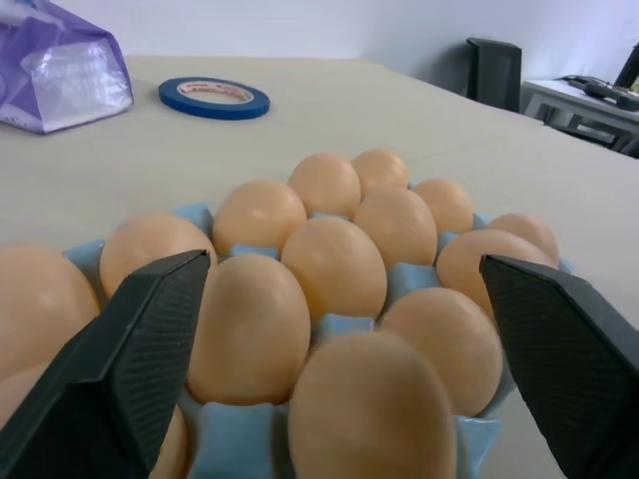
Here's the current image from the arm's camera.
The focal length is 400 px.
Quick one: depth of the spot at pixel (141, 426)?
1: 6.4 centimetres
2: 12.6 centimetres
1

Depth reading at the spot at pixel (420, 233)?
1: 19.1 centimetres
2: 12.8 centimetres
1

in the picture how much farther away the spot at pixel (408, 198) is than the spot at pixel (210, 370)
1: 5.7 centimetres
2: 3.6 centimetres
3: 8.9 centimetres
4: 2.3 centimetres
3

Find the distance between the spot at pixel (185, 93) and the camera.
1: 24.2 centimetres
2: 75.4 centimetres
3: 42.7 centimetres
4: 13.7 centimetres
3

